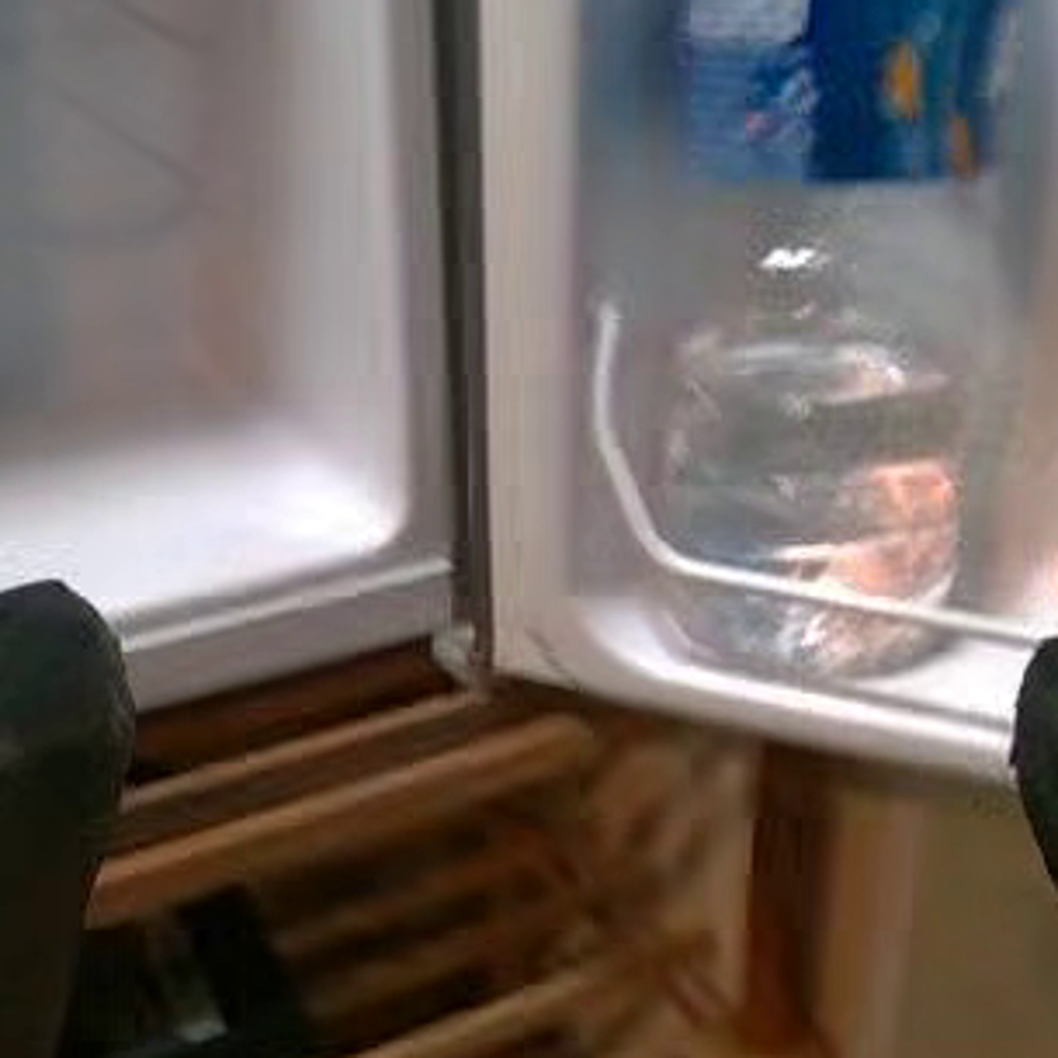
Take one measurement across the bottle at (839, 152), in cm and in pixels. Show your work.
Physical size: about 5.4 cm
Endpoints: (689, 144), (990, 160)
Apparent size = sqrt((990 - 689)^2 + (160 - 144)^2) = 301 px
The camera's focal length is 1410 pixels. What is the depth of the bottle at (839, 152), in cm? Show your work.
Depth = focal length * physical size / apparent size = 1410 * 5.4 / 301 = 25.3 cm
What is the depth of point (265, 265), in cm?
44.5
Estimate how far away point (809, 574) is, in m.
0.292
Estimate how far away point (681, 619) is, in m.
0.303
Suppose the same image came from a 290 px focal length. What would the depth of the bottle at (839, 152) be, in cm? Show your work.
Depth = focal length * physical size / apparent size = 290 * 5.4 / 301 = 5.2 cm
